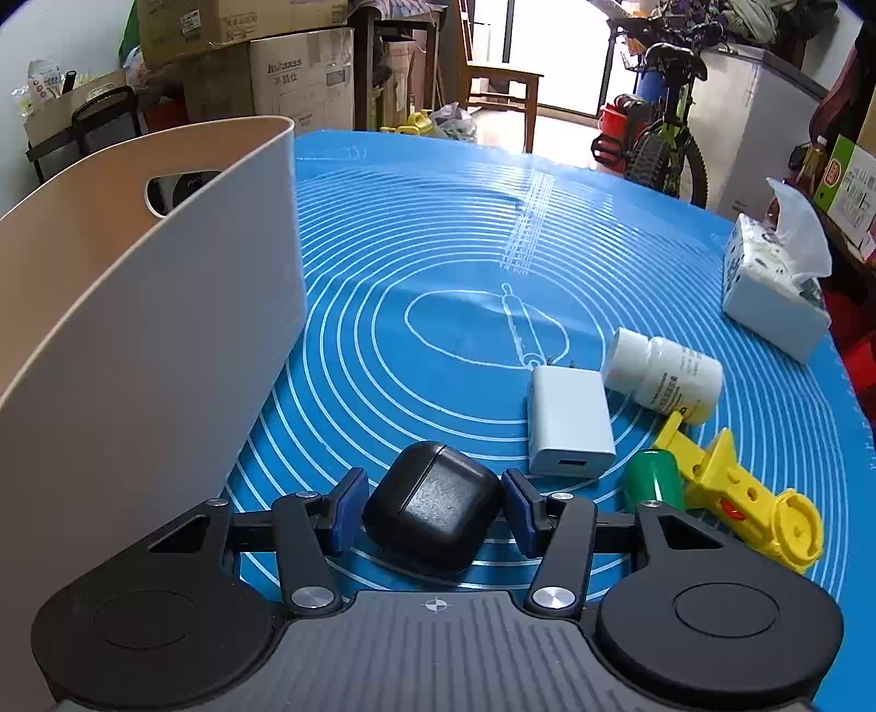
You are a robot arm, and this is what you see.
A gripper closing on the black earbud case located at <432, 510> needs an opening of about 0.037m.
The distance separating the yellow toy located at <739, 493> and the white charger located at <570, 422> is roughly 0.091m.
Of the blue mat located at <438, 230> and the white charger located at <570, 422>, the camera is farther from the blue mat.
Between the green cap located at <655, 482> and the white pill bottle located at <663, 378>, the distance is 0.052m.
